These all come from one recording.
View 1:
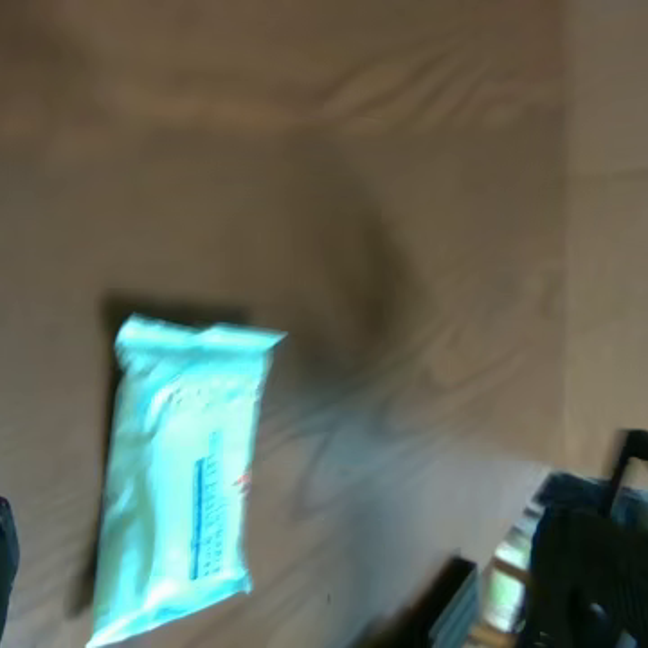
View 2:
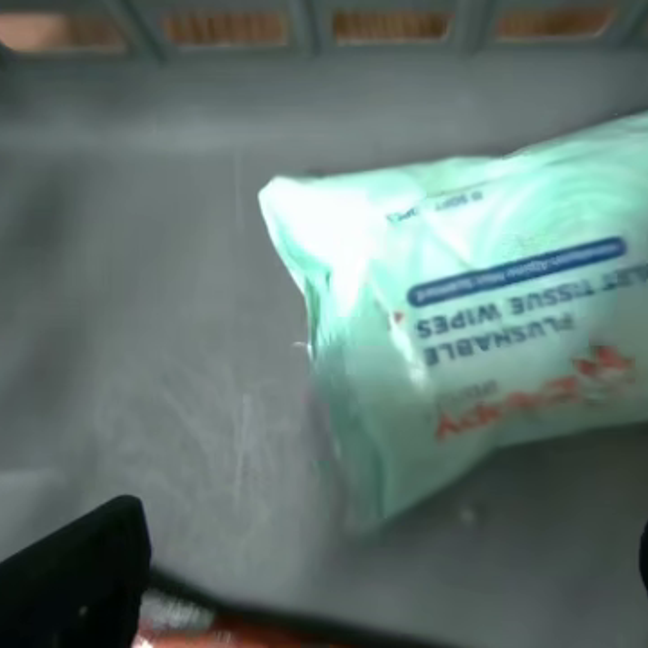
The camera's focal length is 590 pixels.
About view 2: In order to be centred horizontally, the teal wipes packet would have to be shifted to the left.
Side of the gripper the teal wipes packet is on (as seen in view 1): left
